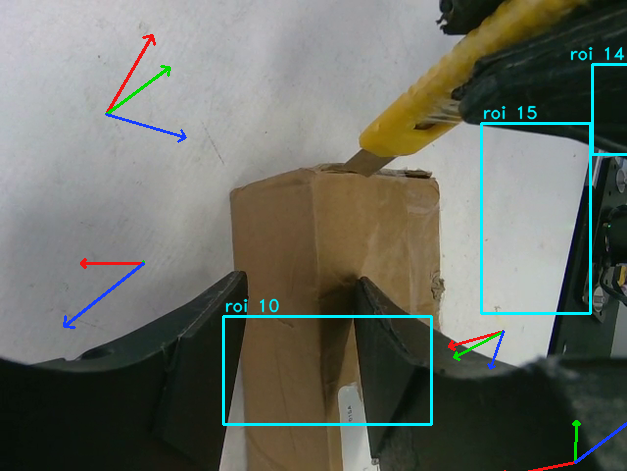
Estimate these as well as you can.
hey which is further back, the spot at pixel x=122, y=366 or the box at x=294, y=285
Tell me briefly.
Looks like the box at x=294, y=285.
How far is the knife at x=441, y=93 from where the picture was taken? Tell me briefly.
Roughly 8.6 cm.
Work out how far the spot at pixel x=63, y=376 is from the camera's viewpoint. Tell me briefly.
The camera is 4.2 cm from the spot at pixel x=63, y=376.
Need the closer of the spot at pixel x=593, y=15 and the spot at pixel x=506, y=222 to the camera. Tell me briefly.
The spot at pixel x=593, y=15 is closer.
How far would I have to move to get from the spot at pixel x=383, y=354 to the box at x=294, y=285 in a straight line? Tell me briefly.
Just about 6.4 cm.
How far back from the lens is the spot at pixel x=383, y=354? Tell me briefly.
8.6 cm from the camera.
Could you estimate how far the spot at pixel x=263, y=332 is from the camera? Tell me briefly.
16.8 cm.
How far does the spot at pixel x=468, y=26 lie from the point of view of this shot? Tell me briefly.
8.1 cm or so.
